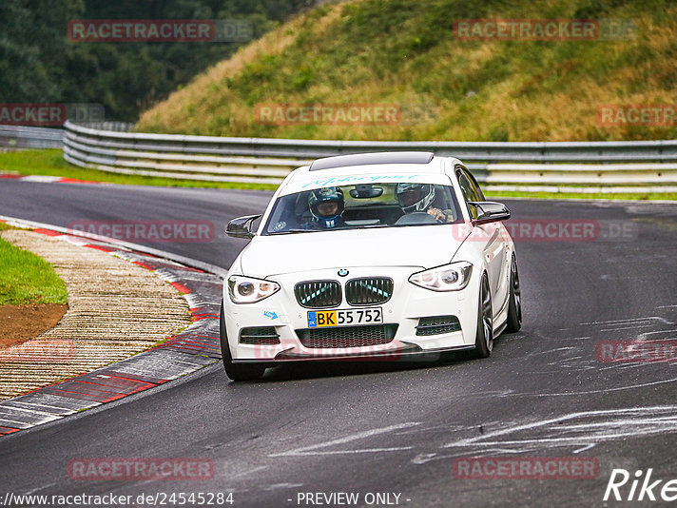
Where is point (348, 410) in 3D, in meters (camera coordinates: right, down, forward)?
(0.07, 1.02, 14.98)

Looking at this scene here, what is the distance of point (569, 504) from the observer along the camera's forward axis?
415 inches

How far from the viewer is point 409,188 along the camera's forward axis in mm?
20185

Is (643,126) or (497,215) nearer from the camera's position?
(497,215)

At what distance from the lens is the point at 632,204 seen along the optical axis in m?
41.4

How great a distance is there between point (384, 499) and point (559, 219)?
88.1 ft

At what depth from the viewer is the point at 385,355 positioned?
1709 cm

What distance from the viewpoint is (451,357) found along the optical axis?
18.1 meters

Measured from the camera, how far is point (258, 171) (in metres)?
55.4

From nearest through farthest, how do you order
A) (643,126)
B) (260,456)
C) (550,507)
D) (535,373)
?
(550,507) < (260,456) < (535,373) < (643,126)

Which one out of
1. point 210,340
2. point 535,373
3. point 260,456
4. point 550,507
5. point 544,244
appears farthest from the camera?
point 544,244

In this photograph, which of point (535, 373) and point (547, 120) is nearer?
point (535, 373)

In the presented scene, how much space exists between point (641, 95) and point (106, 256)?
2803cm

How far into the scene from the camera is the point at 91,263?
30.0 metres

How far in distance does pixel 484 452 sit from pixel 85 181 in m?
45.8

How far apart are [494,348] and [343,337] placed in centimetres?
230

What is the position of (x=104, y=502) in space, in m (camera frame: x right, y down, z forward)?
(-1.19, 1.26, 11.62)

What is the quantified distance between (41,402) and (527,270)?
12439 millimetres

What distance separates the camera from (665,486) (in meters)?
10.9

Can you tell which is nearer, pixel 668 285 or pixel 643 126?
pixel 668 285

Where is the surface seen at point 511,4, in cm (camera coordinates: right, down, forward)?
(601, -870, 7979)

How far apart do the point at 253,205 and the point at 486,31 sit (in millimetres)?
34411

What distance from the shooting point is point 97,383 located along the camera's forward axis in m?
18.0
